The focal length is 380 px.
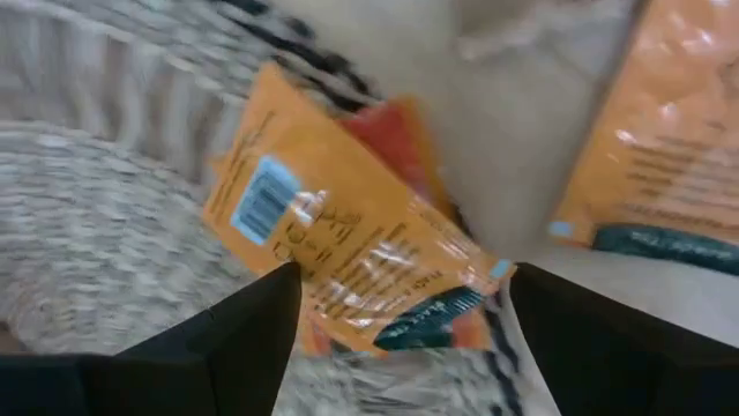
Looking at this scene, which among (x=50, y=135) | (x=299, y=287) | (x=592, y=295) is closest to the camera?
(x=592, y=295)

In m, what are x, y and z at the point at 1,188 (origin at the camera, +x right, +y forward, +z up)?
(-0.141, 0.141, 0.008)

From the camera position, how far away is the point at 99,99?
11.6 cm

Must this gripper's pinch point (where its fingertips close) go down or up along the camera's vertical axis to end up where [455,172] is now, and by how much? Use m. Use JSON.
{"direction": "up", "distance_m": 0.029}

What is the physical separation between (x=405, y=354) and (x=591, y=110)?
9.0 cm

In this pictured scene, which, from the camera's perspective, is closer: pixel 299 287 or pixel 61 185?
pixel 299 287

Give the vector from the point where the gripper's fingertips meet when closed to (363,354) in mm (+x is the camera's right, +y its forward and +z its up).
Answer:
(-13, 21, -32)

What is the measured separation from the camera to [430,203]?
0.095 metres

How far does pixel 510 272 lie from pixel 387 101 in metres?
0.059

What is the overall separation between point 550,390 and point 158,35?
137mm

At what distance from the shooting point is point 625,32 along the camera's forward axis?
0.267 feet

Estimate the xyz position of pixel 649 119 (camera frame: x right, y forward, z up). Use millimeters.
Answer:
(62, 82, 20)

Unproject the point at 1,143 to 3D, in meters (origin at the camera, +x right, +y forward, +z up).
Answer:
(-0.131, 0.132, 0.024)

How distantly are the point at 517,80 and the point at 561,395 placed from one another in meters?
0.074

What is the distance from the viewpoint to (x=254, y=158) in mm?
98

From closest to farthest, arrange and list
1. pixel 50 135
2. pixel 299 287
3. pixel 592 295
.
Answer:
pixel 592 295, pixel 299 287, pixel 50 135

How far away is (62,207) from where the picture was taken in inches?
5.45

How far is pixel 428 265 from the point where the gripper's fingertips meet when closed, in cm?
1.3

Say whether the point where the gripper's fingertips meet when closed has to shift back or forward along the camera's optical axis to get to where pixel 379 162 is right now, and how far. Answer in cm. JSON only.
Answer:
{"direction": "back", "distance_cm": 1.9}

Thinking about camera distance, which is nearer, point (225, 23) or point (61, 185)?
point (225, 23)

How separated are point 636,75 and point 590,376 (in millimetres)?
64

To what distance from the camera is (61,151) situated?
12.8 cm

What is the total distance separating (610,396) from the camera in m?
0.069

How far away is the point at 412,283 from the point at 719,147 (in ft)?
0.251

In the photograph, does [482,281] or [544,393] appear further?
[544,393]

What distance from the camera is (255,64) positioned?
10.0 cm

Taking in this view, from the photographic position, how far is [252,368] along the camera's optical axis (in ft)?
0.242
